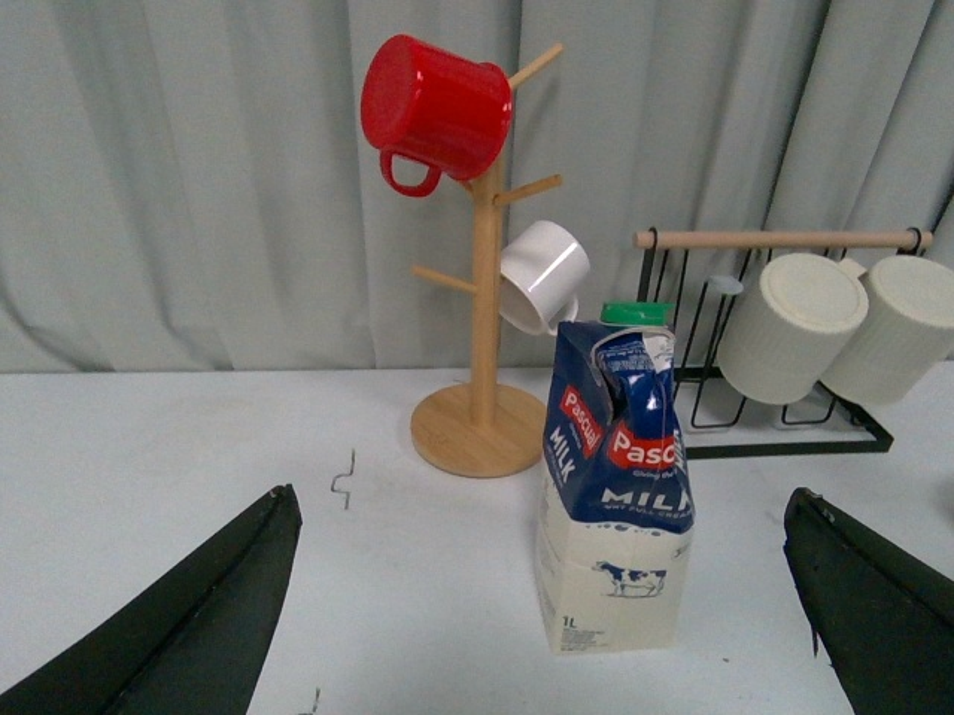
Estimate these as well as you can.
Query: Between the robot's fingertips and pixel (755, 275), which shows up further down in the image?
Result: the robot's fingertips
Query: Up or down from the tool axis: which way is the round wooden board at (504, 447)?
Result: down
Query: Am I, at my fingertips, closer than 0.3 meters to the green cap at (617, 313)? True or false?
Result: true
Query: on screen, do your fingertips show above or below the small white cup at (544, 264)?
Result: below
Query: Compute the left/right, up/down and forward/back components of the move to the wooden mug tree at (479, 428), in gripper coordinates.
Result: 0.006 meters left; 0.230 meters down; 0.336 meters forward
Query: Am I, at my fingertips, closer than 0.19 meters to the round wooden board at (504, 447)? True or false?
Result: false
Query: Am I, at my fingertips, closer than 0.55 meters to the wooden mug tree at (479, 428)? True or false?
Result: true
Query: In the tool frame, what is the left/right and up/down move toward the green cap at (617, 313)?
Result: 0.059 meters right; 0.051 meters down
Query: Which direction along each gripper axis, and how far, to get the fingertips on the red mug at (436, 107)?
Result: 0.031 meters left; 0.028 meters up; 0.285 meters forward
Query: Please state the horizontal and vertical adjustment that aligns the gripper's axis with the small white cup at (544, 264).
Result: 0.044 meters right; 0.091 meters down
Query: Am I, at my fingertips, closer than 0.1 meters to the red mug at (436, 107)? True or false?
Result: false
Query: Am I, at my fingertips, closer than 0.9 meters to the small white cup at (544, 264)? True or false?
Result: true
